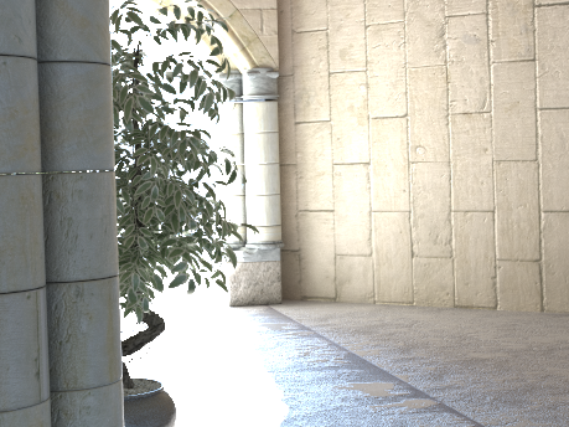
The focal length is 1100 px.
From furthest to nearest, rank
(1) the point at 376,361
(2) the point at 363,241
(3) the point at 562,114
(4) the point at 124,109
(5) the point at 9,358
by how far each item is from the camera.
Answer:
1. (2) the point at 363,241
2. (3) the point at 562,114
3. (1) the point at 376,361
4. (4) the point at 124,109
5. (5) the point at 9,358

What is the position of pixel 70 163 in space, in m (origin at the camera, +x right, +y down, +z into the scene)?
(-0.45, -0.11, 2.29)

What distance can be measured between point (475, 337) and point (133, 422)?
343 cm

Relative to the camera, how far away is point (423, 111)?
786 centimetres

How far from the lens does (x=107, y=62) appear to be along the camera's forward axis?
2.37 metres

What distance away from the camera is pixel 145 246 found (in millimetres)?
3453

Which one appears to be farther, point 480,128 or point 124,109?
point 480,128

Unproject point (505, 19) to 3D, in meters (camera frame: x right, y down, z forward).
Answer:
(1.49, -1.31, 7.52)

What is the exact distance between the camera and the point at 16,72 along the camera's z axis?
6.99 ft

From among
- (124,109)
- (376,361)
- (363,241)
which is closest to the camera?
(124,109)

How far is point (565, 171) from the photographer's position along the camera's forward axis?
290 inches

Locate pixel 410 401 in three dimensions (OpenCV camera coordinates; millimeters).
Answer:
(550, 821, 4845)

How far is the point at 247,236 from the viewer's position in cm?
830

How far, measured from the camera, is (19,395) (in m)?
2.14

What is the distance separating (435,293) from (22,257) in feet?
19.6

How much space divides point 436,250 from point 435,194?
1.30 ft

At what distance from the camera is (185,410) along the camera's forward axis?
476cm

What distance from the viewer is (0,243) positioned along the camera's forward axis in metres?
2.11

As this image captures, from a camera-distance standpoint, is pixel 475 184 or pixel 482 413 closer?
pixel 482 413

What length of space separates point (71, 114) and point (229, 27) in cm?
593

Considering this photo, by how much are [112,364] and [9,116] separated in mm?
602

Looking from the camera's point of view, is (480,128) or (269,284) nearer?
(480,128)

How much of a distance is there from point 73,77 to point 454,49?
5.72m
